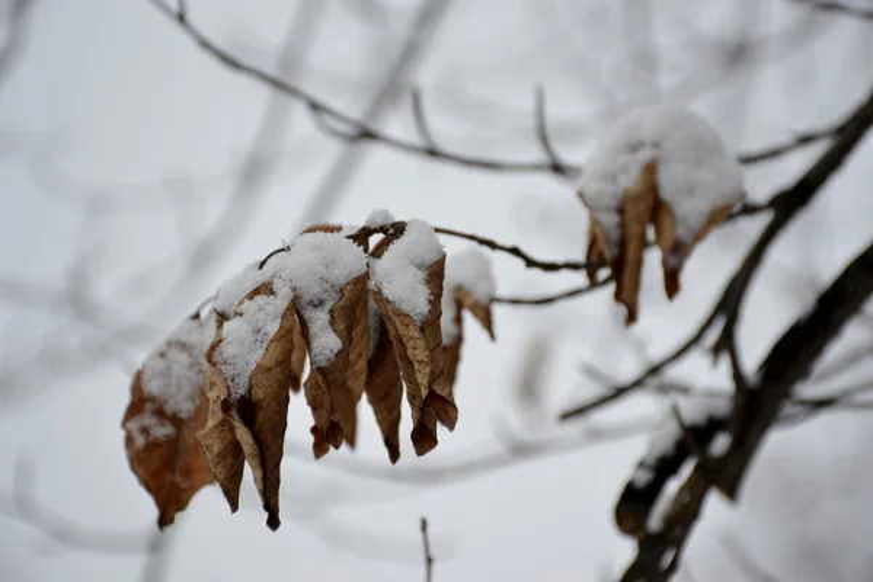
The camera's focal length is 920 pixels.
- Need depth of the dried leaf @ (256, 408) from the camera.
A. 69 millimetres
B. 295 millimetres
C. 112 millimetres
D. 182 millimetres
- B
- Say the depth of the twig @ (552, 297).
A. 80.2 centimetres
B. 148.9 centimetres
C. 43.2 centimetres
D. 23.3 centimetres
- C
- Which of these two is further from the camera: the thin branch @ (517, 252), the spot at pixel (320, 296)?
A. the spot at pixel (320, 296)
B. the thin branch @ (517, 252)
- B
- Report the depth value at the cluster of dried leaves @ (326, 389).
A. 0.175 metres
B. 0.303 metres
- B
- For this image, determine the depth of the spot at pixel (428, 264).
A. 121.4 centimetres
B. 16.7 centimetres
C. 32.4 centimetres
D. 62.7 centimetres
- C
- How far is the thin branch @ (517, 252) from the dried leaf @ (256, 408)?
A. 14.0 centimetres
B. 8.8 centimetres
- A
